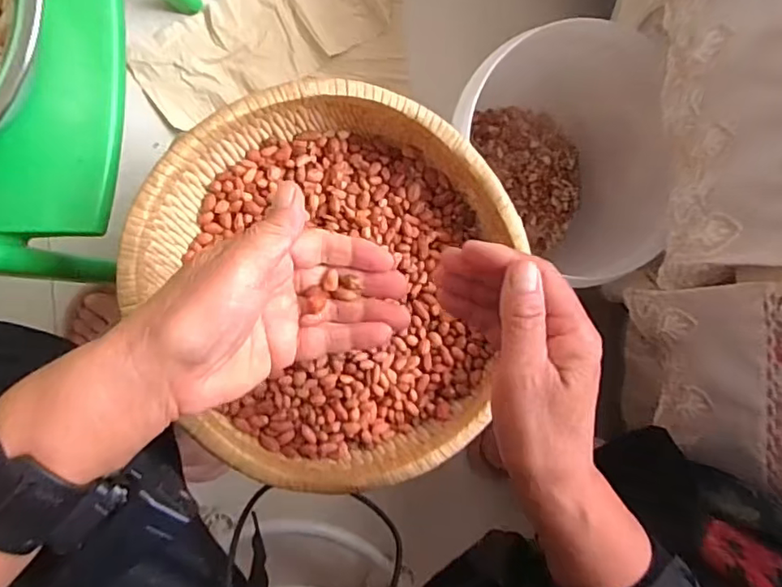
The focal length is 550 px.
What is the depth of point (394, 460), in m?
0.386
